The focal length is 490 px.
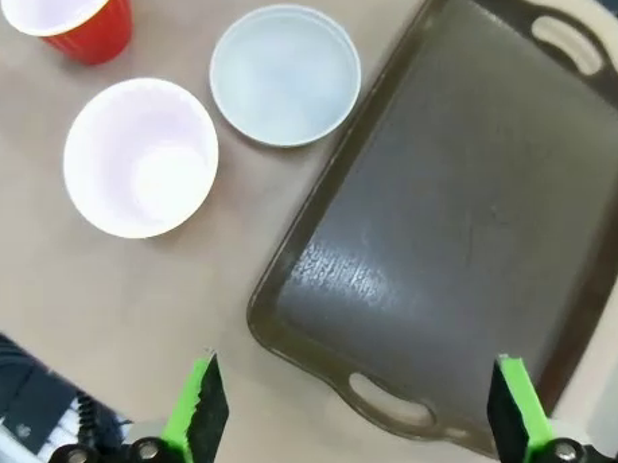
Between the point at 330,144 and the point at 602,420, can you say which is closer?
the point at 330,144

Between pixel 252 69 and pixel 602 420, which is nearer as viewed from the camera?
pixel 252 69

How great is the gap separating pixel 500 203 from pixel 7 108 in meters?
0.454

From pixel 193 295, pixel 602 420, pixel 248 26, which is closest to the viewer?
pixel 248 26

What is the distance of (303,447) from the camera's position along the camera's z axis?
0.390 meters

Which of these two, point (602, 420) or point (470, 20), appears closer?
point (470, 20)

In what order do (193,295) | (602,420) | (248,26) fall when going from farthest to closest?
(602,420) → (193,295) → (248,26)

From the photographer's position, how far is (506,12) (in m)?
0.408

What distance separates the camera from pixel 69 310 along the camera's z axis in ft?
1.240

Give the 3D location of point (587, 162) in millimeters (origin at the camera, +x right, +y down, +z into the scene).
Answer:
(268, -68, 416)

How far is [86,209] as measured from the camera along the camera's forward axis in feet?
0.917

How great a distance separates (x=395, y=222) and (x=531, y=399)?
0.979 feet

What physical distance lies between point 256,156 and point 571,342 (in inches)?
12.91

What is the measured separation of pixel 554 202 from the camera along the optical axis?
1.351 feet

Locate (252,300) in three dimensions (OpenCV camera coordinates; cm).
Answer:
(-4.3, 5.2, 36.2)

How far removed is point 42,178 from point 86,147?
13.0 cm

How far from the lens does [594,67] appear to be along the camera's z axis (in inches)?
16.29

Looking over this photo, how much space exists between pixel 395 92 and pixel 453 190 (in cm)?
9.8

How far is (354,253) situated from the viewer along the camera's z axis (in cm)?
39.7

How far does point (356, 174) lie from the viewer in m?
0.399

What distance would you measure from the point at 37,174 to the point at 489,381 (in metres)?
0.438

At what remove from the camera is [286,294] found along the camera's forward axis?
1.286 feet

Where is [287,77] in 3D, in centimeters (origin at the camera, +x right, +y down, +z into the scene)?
(-1.9, -13.0, 39.9)
